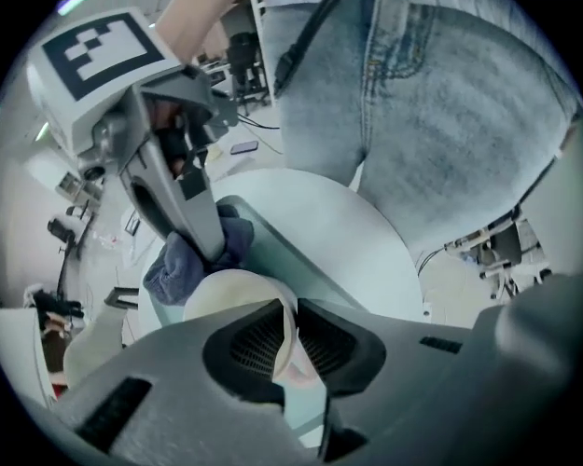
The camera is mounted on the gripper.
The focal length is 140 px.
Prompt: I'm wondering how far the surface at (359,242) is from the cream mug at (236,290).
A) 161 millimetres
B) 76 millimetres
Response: A

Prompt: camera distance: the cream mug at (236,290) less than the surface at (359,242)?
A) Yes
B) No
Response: A

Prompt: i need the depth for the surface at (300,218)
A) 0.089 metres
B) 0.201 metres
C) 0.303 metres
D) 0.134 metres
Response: B

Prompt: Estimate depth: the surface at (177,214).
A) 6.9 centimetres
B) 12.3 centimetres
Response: A

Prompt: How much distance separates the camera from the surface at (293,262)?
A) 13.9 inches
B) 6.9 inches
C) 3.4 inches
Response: B

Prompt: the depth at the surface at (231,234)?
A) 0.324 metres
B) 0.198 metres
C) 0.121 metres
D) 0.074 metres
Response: C

